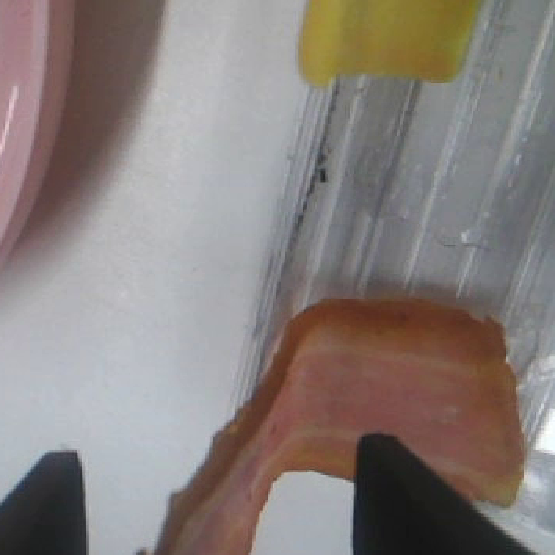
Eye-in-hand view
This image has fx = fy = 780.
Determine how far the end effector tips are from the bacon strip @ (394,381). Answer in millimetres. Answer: Around 66 mm.
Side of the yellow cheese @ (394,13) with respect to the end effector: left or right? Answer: Right.
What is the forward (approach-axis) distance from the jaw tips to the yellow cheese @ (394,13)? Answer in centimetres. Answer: Around 2.6 cm.
